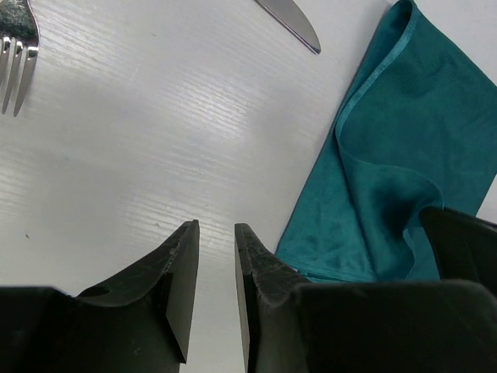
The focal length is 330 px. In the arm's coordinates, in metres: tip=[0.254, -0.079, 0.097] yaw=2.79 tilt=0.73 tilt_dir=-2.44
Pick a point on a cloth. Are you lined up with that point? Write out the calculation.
Cloth: pixel (411, 145)
Spot straight below the gripper: (166, 184)
Offset right in the image ≈ 0.238 m
Offset up in the image ≈ 0.014 m
Image right, in the arm's axes = (cos(yaw), sin(yaw)) = (cos(2.79), sin(2.79)) = (-0.939, 0.344)
Image up, in the arm's axes = (-sin(yaw), cos(yaw)) = (-0.344, -0.939)
Move = offset right · image right + offset up · image up = 0.238 · (-0.939, 0.344) + 0.014 · (-0.344, -0.939) = (-0.228, 0.069) m
Goal = tip + move = (0.254, -0.079) + (-0.228, 0.069) = (0.026, -0.010) m
Distance to move = √((-0.228)² + 0.069²) = 0.238 m
Lined up (within 0.02 m)? 0.238 ≥ 0.02, so no
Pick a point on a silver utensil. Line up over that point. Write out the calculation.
Silver utensil: pixel (12, 22)
Spot straight below the gripper: (166, 184)
Offset right in the image ≈ -0.078 m
Offset up in the image ≈ 0.097 m
Image right, in the arm's axes = (cos(yaw), sin(yaw)) = (cos(2.79), sin(2.79)) = (-0.939, 0.344)
Image up, in the arm's axes = (-sin(yaw), cos(yaw)) = (-0.344, -0.939)
Move = offset right · image right + offset up · image up = -0.078 · (-0.939, 0.344) + 0.097 · (-0.344, -0.939) = (0.040, -0.118) m
Goal = tip + move = (0.254, -0.079) + (0.040, -0.118) = (0.294, -0.197) m
Distance to move = √(0.040² + (-0.118)²) = 0.125 m
Lined up already (within 0.02 m)? 0.125 ≥ 0.02, so no
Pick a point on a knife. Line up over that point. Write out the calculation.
Knife: pixel (298, 27)
Spot straight below the gripper: (166, 184)
Offset right in the image ≈ 0.101 m
Offset up in the image ≈ 0.106 m
Image right, in the arm's axes = (cos(yaw), sin(yaw)) = (cos(2.79), sin(2.79)) = (-0.939, 0.344)
Image up, in the arm's axes = (-sin(yaw), cos(yaw)) = (-0.344, -0.939)
Move = offset right · image right + offset up · image up = 0.101 · (-0.939, 0.344) + 0.106 · (-0.344, -0.939) = (-0.131, -0.065) m
Goal = tip + move = (0.254, -0.079) + (-0.131, -0.065) = (0.123, -0.144) m
Distance to move = √((-0.131)² + (-0.065)²) = 0.146 m
Lined up already (within 0.02 m)? 0.146 ≥ 0.02, so no
